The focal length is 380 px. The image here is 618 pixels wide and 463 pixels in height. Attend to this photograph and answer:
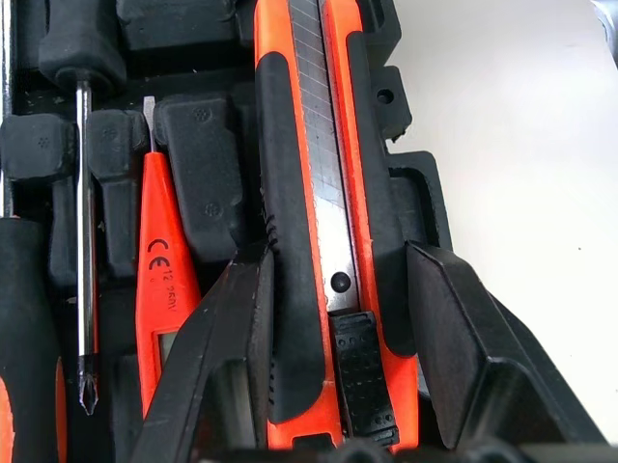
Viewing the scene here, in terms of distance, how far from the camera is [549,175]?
0.139m

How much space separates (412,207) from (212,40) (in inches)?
3.23

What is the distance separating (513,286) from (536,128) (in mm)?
62

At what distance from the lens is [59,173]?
0.341 feet

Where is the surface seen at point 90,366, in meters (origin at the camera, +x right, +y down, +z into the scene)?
(-0.055, 0.034, 0.097)

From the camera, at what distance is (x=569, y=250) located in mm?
134

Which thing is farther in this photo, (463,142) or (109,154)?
(463,142)

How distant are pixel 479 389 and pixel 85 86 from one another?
0.127 metres

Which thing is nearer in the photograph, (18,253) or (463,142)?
(18,253)

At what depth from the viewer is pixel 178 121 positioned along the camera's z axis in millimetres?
108

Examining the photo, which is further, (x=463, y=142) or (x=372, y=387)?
(x=463, y=142)

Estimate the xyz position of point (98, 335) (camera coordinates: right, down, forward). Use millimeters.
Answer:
(-56, 27, 101)

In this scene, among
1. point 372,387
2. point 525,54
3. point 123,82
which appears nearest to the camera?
point 372,387

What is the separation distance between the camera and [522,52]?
0.149 m

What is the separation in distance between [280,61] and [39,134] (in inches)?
2.76

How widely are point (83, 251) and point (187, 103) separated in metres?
0.050

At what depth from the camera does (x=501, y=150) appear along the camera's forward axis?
14.0cm

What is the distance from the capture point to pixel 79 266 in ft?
0.331

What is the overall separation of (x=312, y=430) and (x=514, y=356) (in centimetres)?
5.0

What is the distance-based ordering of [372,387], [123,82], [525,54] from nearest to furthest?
[372,387] → [123,82] → [525,54]

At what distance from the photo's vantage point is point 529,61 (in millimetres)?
148

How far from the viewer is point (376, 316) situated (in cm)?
9.7

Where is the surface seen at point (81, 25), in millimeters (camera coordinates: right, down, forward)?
(-66, -62, 110)
